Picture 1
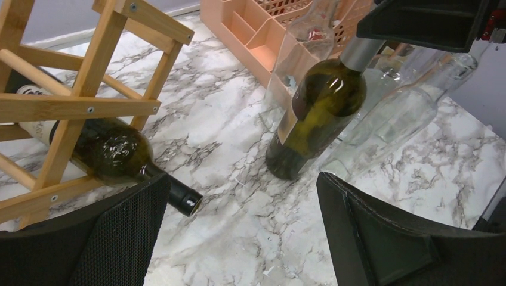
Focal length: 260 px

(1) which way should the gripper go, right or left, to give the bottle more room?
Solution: left
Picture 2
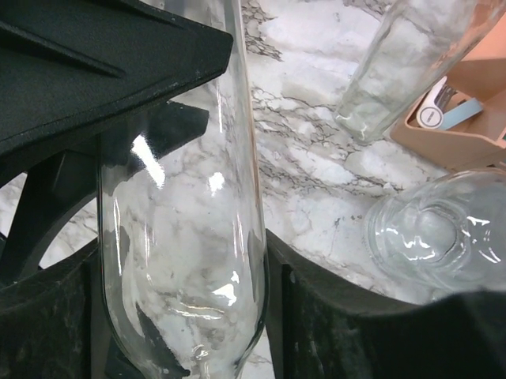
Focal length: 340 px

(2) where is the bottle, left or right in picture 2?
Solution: right
